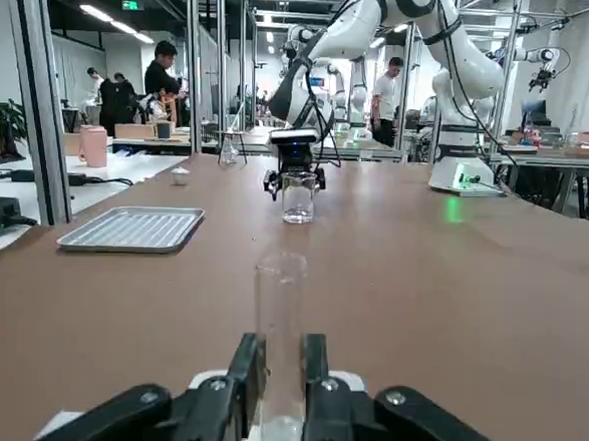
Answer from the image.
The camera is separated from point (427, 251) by 68.6cm.
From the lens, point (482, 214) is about 95.4cm away.
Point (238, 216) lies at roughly 85.6cm from the camera.
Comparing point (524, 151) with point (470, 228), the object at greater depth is point (524, 151).
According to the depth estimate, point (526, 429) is 29.4cm from the camera.
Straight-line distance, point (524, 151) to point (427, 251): 253.0cm.
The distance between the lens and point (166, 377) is 34.4cm.
